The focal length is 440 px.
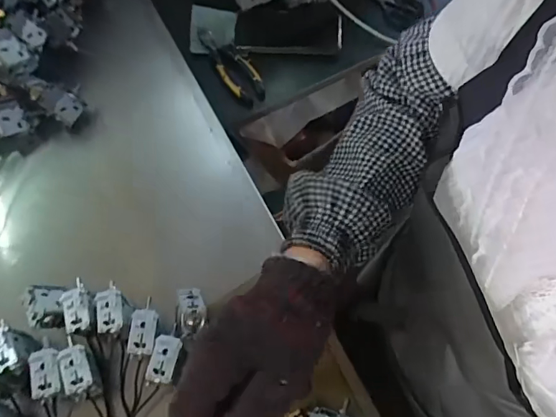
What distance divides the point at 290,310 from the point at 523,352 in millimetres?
129

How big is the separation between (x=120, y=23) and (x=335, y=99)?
13.69 inches

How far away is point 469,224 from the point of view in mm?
241

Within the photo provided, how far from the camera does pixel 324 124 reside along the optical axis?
0.761 meters

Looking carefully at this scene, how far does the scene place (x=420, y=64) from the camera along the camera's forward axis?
1.079ft

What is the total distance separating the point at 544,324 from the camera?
21.3cm

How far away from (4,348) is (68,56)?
1.314 feet

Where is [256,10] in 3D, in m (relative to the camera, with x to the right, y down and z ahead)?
(-0.036, -0.323, 0.717)

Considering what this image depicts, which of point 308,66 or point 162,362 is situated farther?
point 308,66

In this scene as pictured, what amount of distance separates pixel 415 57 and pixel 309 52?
35.6cm

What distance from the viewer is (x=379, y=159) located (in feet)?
1.083

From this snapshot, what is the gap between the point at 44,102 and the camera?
0.525m

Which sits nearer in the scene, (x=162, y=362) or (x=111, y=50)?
(x=162, y=362)

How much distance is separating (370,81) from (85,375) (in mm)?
359

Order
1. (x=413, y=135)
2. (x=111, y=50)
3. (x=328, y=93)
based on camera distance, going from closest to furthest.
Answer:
(x=413, y=135)
(x=111, y=50)
(x=328, y=93)

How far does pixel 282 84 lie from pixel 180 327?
1.290 feet

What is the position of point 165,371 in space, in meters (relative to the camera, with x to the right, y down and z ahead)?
(-0.098, 0.143, 0.386)

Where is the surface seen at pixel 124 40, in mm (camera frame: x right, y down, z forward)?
(-220, -240, 628)

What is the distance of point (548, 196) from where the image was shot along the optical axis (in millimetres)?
208

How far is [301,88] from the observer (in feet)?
2.171

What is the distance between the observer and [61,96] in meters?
0.532

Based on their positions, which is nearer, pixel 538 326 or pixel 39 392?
pixel 538 326

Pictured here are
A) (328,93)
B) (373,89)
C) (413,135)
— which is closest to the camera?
(413,135)
